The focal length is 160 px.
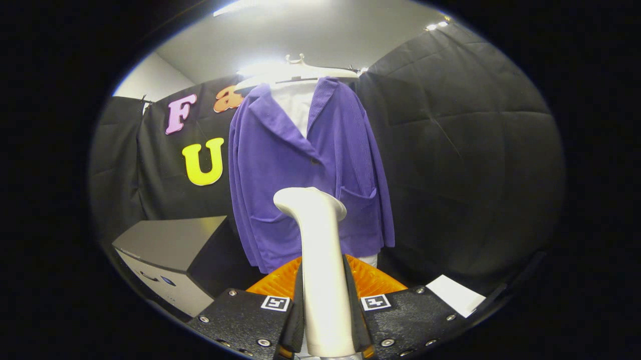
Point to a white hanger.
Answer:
(295, 70)

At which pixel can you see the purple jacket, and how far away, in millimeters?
(305,170), 379 millimeters

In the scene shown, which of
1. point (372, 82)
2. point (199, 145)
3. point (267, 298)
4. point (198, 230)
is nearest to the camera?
point (267, 298)

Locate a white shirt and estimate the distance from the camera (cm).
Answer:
(296, 107), 37.3 cm

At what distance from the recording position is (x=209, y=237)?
31.1cm

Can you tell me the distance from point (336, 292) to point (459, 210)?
672mm

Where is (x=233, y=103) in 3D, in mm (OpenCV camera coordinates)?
(-598, -627, 819)

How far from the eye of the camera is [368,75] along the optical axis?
0.896 meters

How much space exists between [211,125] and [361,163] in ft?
3.266

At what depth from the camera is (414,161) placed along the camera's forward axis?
720mm

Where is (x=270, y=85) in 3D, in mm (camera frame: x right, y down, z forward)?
(-150, -321, 354)

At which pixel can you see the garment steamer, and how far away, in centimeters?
[320,260], 10.9 centimeters

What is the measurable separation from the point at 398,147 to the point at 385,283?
0.887 meters

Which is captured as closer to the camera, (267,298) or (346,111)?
(267,298)

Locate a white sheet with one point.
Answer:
(455,295)

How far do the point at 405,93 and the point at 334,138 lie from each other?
0.645m

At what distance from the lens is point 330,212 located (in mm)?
158

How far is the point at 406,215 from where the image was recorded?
818 mm

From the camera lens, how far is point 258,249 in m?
0.381

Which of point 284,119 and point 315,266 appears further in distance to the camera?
point 284,119

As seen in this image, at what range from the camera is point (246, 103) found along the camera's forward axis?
351 mm

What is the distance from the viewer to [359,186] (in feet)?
1.303
